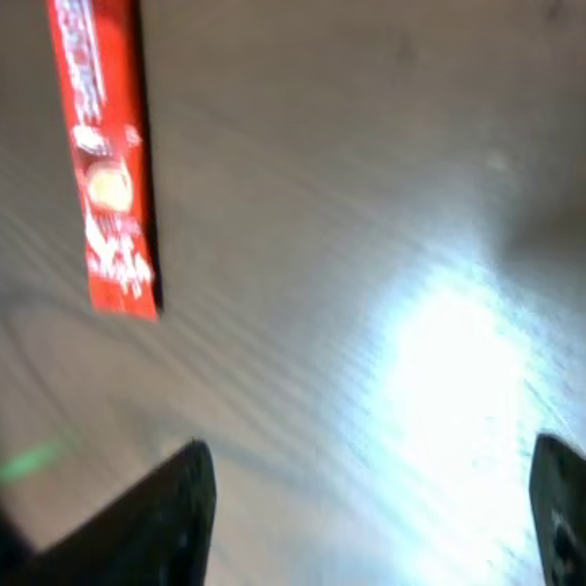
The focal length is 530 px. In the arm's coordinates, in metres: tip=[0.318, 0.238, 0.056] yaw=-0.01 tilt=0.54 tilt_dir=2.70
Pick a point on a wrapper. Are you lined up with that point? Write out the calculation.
Wrapper: pixel (95, 25)
Going straight down, the gripper lands at: (472, 372)
Error right in the picture: about -0.130 m
Error up in the picture: about 0.104 m
Picture right, in the arm's axes = (cos(yaw), sin(yaw)) = (cos(-0.01), sin(-0.01)) = (1.000, -0.010)
Picture up, in the arm's axes = (-sin(yaw), cos(yaw)) = (0.010, 1.000)
Move = error right * picture right + error up * picture up = -0.130 * (1.000, -0.010) + 0.104 * (0.010, 1.000) = (-0.129, 0.105) m
New position = tip + move = (0.318, 0.238) + (-0.129, 0.105) = (0.189, 0.343) m
Length of the move = sqrt((-0.129)^2 + 0.105^2) = 0.166 m
Lined up (within 0.02 m)? 0.166 >= 0.02, so no
